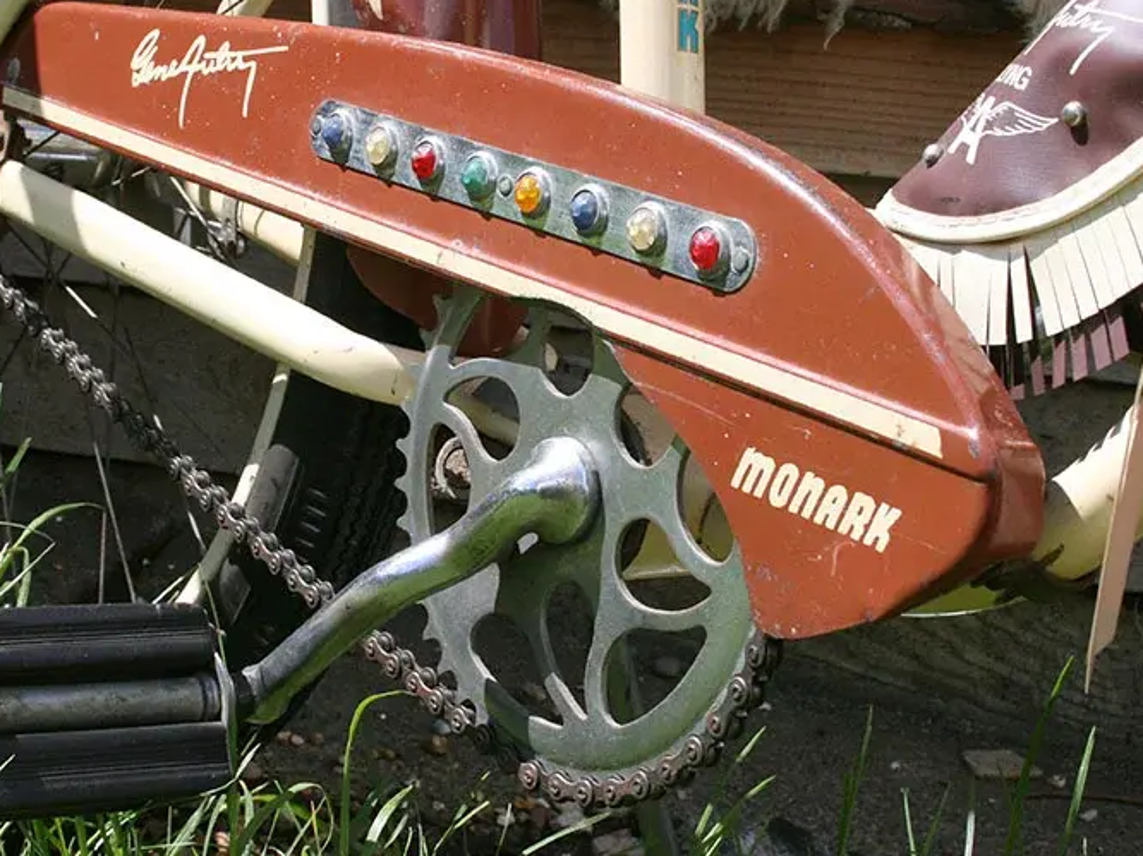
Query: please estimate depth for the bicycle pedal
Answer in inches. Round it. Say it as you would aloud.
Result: forty-five inches
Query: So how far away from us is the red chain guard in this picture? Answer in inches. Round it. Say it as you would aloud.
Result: thirty-nine inches
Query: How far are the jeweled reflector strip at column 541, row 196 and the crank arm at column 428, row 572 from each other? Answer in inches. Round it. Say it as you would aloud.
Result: six inches
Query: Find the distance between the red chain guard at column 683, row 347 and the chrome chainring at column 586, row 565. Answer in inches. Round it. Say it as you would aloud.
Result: four inches
